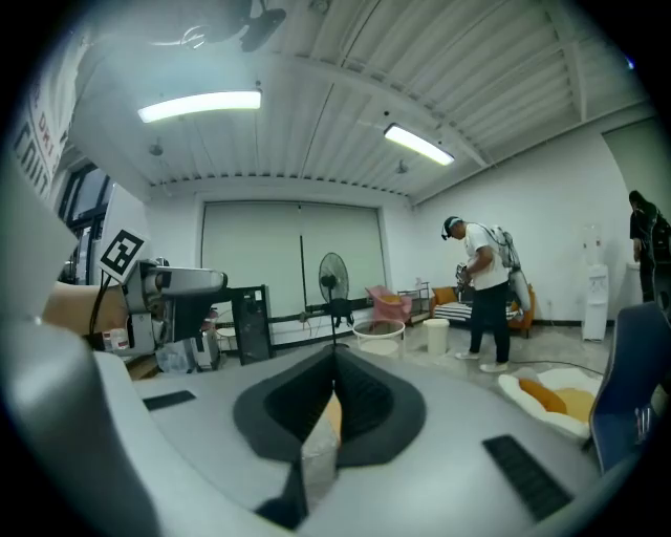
how far is it the surface at 444,369 to the surface at 217,351
A rough figure will do.
2.9 meters

how far is it the surface at 286,327 to the surface at 387,181
A rough figure will do.
3.4 meters

how far is it the surface at 232,238 to the surface at 419,344
A rough figure will do.
3.5 meters

Is it the case that the surface at 195,248 is closer to the camera than the surface at 232,238? Answer yes or no.
yes

Compared with the surface at 217,351, is the surface at 444,369 closer to the camera? Answer yes or no.
yes

Report the depth value at the surface at 419,344. A rough figure will do.
2.0 meters

Out of the surface at 387,181 and the surface at 286,327, which one is the farther away?
the surface at 387,181

